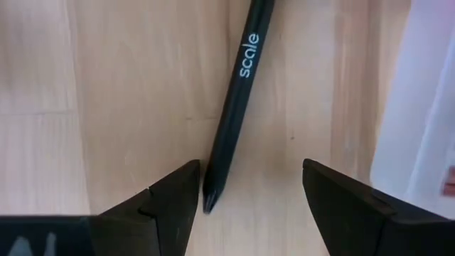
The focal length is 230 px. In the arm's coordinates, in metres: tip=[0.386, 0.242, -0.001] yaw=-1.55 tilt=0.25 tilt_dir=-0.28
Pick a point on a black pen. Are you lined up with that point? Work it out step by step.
Black pen: pixel (261, 20)
Where the gripper would land: (251, 167)
Error right in the image ≈ 0.001 m
Error up in the image ≈ 0.062 m
Image right, in the arm's axes = (cos(yaw), sin(yaw)) = (cos(-1.55), sin(-1.55)) = (0.021, -1.000)
Image up, in the arm's axes = (-sin(yaw), cos(yaw)) = (1.000, 0.021)
Move = error right × image right + error up × image up = 0.001 × (0.021, -1.000) + 0.062 × (1.000, 0.021) = (0.062, 0.000) m
New position = tip + move = (0.386, 0.242) + (0.062, 0.000) = (0.448, 0.242) m
Length of the move = √(0.062² + 0.000²) = 0.062 m
Lined up (within 0.02 m)? 0.062 ≥ 0.02, so no
